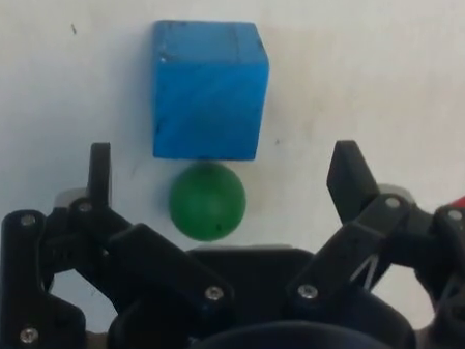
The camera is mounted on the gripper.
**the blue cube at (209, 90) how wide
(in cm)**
It's about 4.9 centimeters across.

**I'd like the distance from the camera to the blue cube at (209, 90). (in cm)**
It's roughly 27.3 centimeters from the lens.

